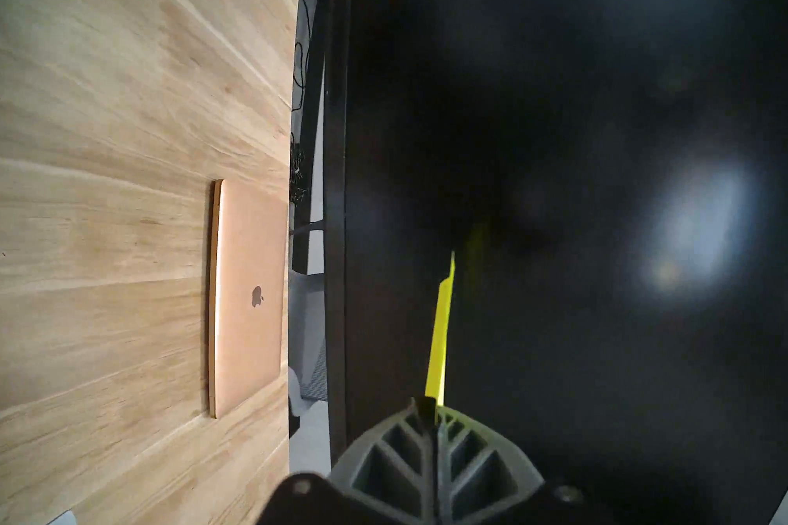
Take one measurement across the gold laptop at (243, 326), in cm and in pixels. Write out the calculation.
True span ~ 30.7 cm
Opposite edges: (240, 403), (251, 185)
Span in pixels = sqrt((251 - 240)**2 + (403 - 185)**2) = 218 px
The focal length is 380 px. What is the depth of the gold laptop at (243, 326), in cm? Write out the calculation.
Distance from the camera = focal length * true span / span in pixels = 380 * 30.7 / 218 = 53.5 cm
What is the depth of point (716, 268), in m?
0.206
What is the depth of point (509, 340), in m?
0.237
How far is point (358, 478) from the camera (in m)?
0.076
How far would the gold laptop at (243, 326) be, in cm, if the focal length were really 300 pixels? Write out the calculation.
Distance from the camera = focal length * true span / span in pixels = 300 * 30.7 / 218 = 42.2 cm
